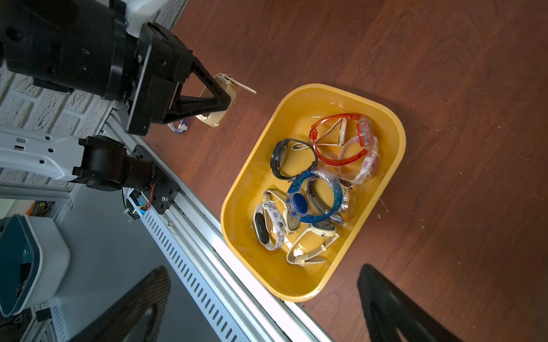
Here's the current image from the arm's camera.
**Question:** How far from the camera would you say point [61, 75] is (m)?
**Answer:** 0.130 m

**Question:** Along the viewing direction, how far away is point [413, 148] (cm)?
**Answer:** 25.6 cm

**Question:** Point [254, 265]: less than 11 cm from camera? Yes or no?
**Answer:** No

